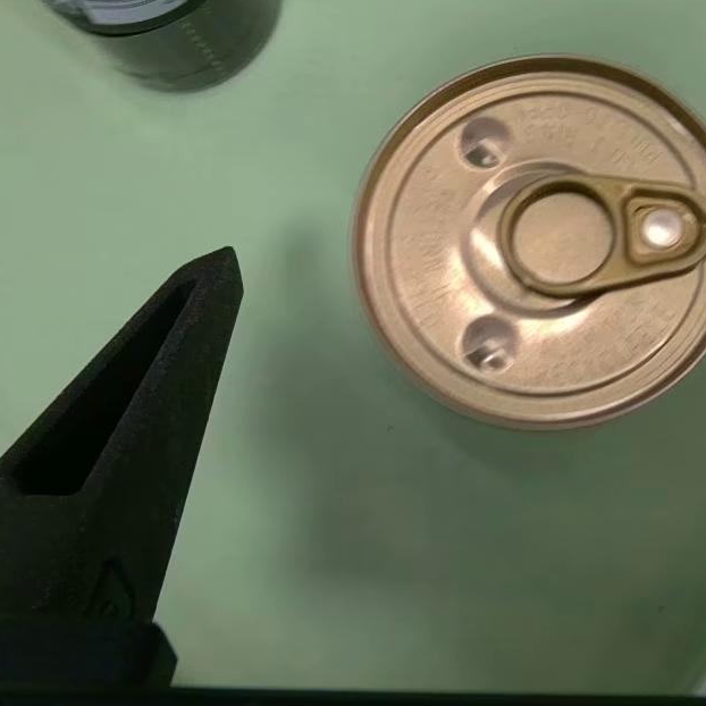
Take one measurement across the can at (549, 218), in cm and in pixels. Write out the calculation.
Real size ≈ 6.6 cm
Opposite edges: (549, 56), (549, 428)
Apparent size = 428 − 56 = 372 px
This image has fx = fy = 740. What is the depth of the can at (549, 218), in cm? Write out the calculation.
Distance from the camera = focal length × real size ÷ apparent size = 740 × 6.6 ÷ 372 = 13.1 cm
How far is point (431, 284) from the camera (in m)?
0.125
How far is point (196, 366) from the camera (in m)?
0.101
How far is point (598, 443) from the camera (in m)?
0.149
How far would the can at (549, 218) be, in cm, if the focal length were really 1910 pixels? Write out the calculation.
Distance from the camera = focal length × real size ÷ apparent size = 1910 × 6.6 ÷ 372 = 33.9 cm
